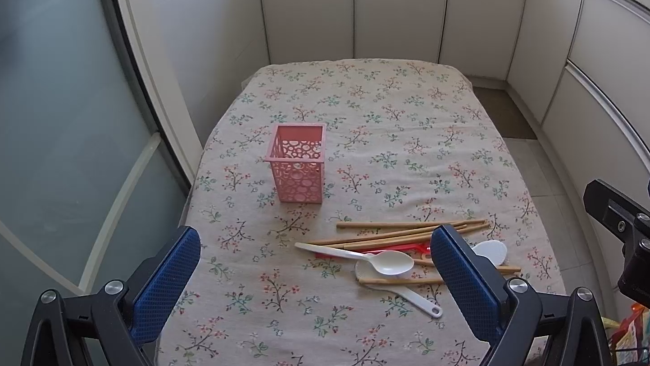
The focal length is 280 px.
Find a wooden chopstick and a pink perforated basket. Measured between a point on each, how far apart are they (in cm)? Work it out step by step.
Wooden chopstick: at (341, 224), depth ≈ 39.2 cm
Pink perforated basket: at (291, 177), depth ≈ 38.5 cm
Difference in the image plane ≈ 10.0 cm
Depth difference = 39.2 − 38.5 = 0.7 cm
Straight-line distance = √(difference in the image plane² + depth difference²) = √(10.0² + 0.7²) = 10.0 cm
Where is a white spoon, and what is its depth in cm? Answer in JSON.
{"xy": [391, 261], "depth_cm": 33.9}
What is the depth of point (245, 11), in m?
0.94
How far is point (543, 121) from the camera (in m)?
0.86
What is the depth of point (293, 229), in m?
0.39
